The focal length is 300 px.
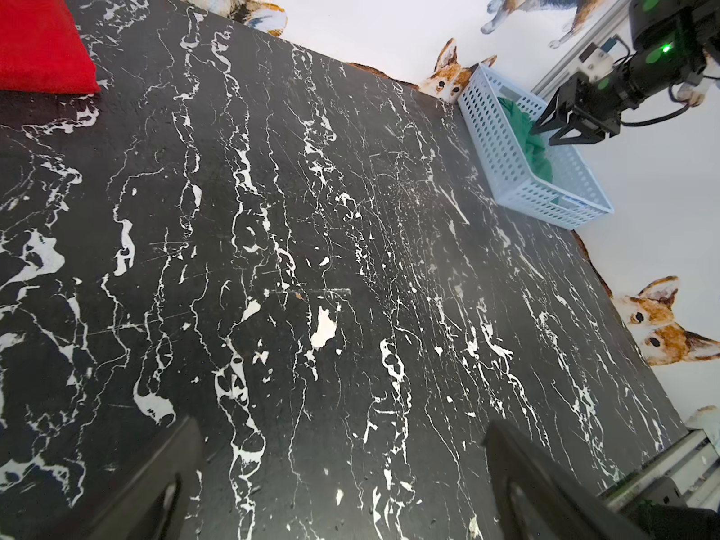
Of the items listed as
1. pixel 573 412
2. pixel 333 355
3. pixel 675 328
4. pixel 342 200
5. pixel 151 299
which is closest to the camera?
pixel 151 299

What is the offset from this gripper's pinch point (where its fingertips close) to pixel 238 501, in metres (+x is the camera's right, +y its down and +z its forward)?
(-0.082, 0.106, 0.119)

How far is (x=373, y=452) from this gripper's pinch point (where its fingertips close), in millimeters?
209

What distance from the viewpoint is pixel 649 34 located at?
0.411 m

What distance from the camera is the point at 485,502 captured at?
30.8cm

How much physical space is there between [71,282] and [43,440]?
0.103m

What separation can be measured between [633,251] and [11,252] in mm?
934

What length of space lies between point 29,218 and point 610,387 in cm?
73.7

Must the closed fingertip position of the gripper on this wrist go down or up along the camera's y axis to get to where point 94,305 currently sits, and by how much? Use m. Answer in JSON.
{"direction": "up", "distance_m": 0.023}

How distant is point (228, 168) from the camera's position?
0.334 m

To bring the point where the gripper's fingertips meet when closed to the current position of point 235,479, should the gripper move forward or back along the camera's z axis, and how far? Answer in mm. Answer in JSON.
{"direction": "forward", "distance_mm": 123}

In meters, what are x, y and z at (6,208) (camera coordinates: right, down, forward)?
(-0.276, -0.045, 0.219)

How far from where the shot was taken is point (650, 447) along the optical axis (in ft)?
1.567

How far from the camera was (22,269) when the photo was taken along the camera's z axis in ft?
0.685

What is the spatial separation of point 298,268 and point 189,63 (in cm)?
30.0

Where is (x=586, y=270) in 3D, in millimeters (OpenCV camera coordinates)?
(461, 0, 643)

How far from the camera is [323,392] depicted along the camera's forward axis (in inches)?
10.93

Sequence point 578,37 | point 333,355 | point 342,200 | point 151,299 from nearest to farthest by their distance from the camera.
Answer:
point 151,299 < point 333,355 < point 342,200 < point 578,37

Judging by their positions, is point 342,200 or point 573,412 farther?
point 573,412

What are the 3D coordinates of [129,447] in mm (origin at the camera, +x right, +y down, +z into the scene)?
(-156, 113, 198)

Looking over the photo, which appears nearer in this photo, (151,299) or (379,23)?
(151,299)

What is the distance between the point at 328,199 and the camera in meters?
0.386

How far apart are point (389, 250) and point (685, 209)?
1.984 feet

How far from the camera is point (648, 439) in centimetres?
48.4

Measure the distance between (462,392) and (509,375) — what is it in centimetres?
8.9

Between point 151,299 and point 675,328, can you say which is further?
point 675,328

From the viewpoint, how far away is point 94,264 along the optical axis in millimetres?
232
